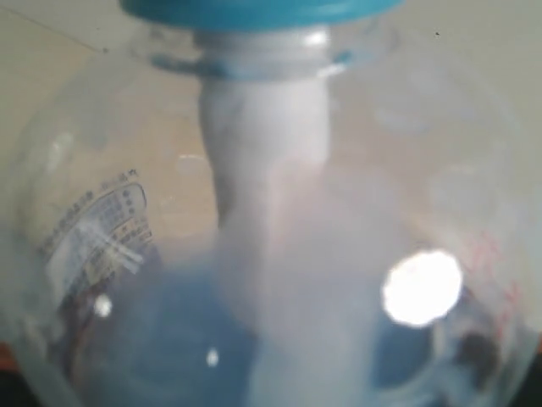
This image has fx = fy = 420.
Prompt: Find the distance between pixel (434, 20) and the camera. Give it in mm.
Response: 322 millimeters

Prompt: Is pixel (15, 69) located more distant from the camera compared to pixel (494, 43)? Yes or no?
Response: Yes

Prompt: distance from camera to pixel (488, 20)? Give it in mm.
Response: 304 millimeters

Prompt: What's the range from the camera to pixel (489, 25)? Give it in mm.
Response: 305 millimeters

Prompt: how far apart pixel (494, 43) and pixel (489, 25)
Give it in mm.
Response: 14 millimeters

Prompt: How far away does pixel (476, 55) sit from the point where this was shot? Give it in mm.
Response: 322 millimeters

